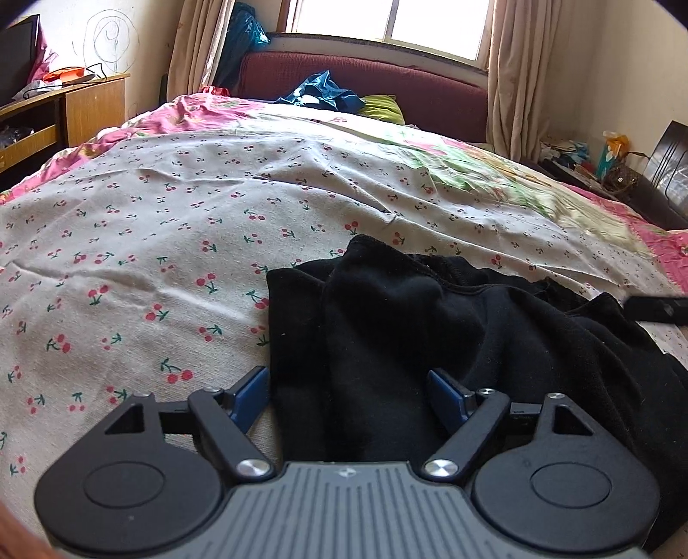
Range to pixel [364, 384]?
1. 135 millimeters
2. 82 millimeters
1. 135 millimeters

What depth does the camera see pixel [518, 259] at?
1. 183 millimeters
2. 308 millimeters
2. 308 millimeters

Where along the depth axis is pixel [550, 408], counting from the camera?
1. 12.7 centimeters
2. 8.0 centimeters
2. 8.0 centimeters

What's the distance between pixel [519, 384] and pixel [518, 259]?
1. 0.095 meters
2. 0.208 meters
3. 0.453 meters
2. 0.208 meters

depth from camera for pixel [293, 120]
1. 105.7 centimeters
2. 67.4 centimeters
2. 67.4 centimeters

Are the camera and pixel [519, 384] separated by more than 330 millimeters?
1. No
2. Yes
1. No

